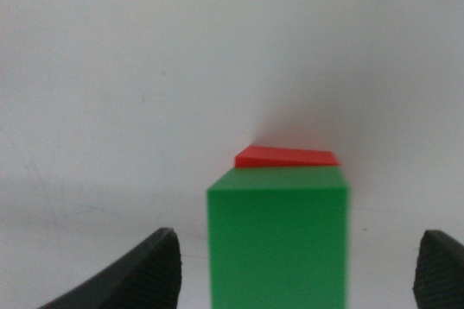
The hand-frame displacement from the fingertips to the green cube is 0.5 cm left, 0.9 cm up and 1.9 cm forward.
